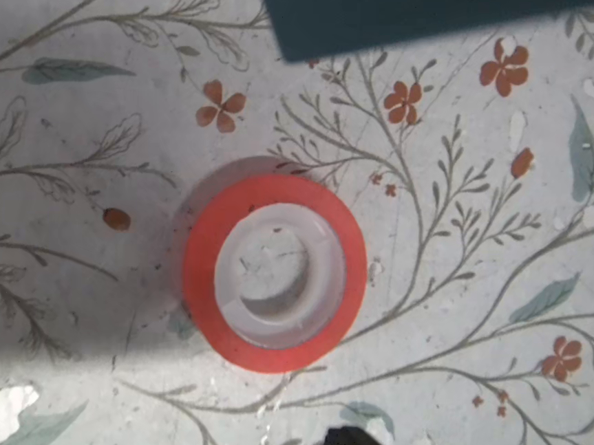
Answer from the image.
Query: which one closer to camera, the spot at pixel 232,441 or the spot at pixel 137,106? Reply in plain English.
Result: Measured from the camera, the closer of the spot at pixel 232,441 and the spot at pixel 137,106 is the spot at pixel 137,106.
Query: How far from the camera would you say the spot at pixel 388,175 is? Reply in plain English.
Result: The camera sees the spot at pixel 388,175 at a depth of 0.157 m.
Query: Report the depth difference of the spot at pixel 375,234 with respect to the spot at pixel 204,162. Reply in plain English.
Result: The depth offset of the spot at pixel 375,234 relative to the spot at pixel 204,162 is 0.029 m.
